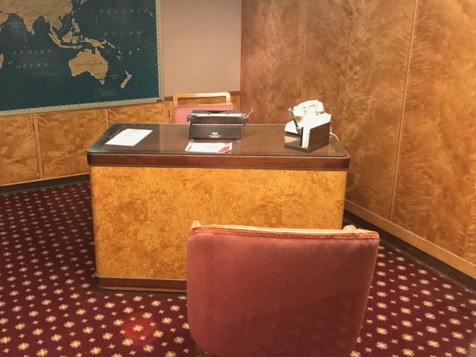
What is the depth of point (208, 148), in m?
2.63
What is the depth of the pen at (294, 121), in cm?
257.0
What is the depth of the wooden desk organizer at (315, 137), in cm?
256.8
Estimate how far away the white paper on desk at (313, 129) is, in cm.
250.2
